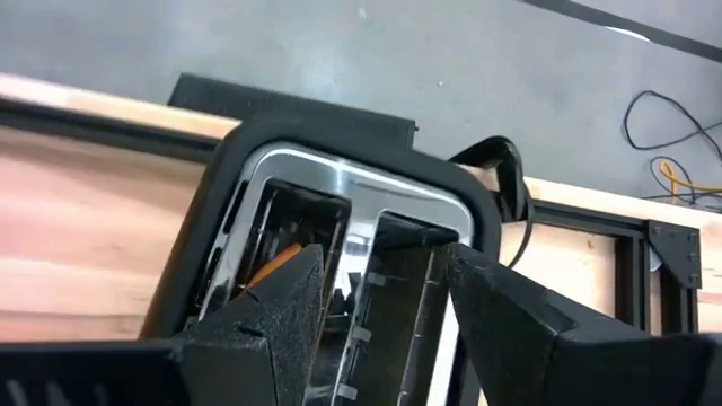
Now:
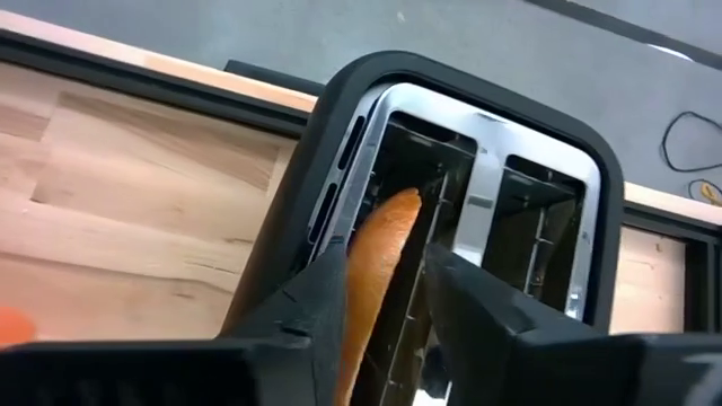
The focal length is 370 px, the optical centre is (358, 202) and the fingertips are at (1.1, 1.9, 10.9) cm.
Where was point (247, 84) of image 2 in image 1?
[176, 116]
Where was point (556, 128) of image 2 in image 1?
[431, 178]
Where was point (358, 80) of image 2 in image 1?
[238, 148]
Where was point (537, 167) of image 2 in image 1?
[411, 219]
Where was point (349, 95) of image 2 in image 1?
[231, 161]
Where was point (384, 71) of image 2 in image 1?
[264, 137]
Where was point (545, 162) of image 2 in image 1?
[416, 216]
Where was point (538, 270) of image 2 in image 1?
[424, 306]
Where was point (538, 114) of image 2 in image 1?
[415, 165]
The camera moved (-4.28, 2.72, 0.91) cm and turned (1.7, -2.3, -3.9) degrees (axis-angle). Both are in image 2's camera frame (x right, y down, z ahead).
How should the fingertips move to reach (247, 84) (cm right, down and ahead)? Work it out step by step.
Same point in image 1: (176, 116)
Lens distortion: small
Corrected for the turn = (176, 116) rotated by (-1.7, 2.3, 3.9) degrees = (201, 118)
Parallax in x = 201 - 247 = -46 px
Pixels from centre = 201 - 358 = -157 px
Depth = (focal length * move right - pixels from centre * move ahead) / parallax = (370 * (-4.28) - (-157) * 0.91) / (-46) = (-1583.6 - (-142.87)) / (-46) = -1440.73 / (-46) = 31.3 cm
Right of the camera = (x - centre x) * depth / focal length = (247 - 358) * 31.3 / 370 = -9.4 cm
Down from the camera = (y - centre y) * depth / focal length = (84 - 202) * 31.3 / 370 = -10.0 cm
From the fingertips = (right, down, depth) - fingertips = (-9.4, -10.0, 31.3) - (1.1, 1.9, 10.9) = (-10.5, -11.9, 20.4) cm
Between the fingers? no
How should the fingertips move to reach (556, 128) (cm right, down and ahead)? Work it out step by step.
Same point in image 1: (431, 178)
Lens distortion: small
Corrected for the turn = (431, 178) rotated by (-1.7, 2.3, 3.9) degrees = (448, 194)
Parallax in x = 448 - 556 = -108 px
Pixels from centre = 448 - 358 = 90 px
Depth = (focal length * move right - pixels from centre * move ahead) / parallax = (370 * (-4.28) - 90 * 0.91) / (-108) = (-1583.6 - 81.9) / (-108) = -1665.5 / (-108) = 15.4 cm
Right of the camera = (x - centre x) * depth / focal length = (556 - 358) * 15.4 / 370 = 8.2 cm
Down from the camera = (y - centre y) * depth / focal length = (128 - 202) * 15.4 / 370 = -3.1 cm
From the fingertips = (right, down, depth) - fingertips = (8.2, -3.1, 15.4) - (1.1, 1.9, 10.9) = (7.1, -5.0, 4.5) cm
Between the fingers? no
